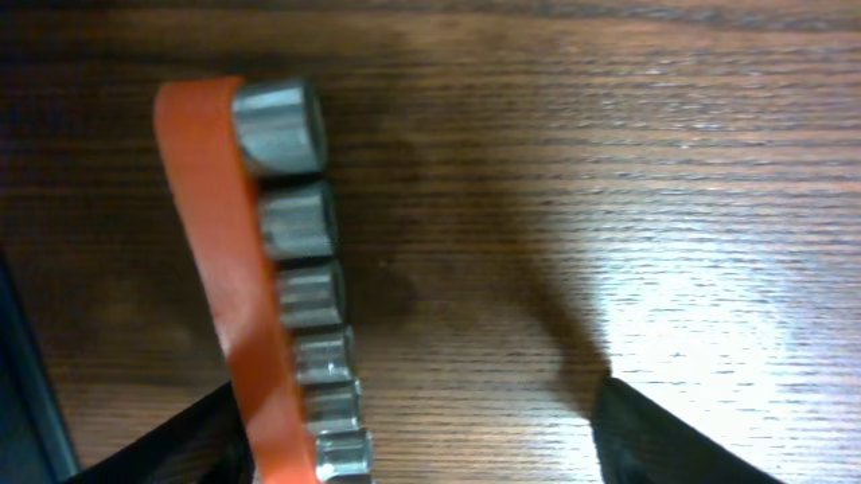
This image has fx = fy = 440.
To line the hand up with the orange socket rail, how far left or right, and how far up or down in m? Round it. Answer in JSON. Count right and up as positive.
Answer:
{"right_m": -0.03, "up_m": 0.05}
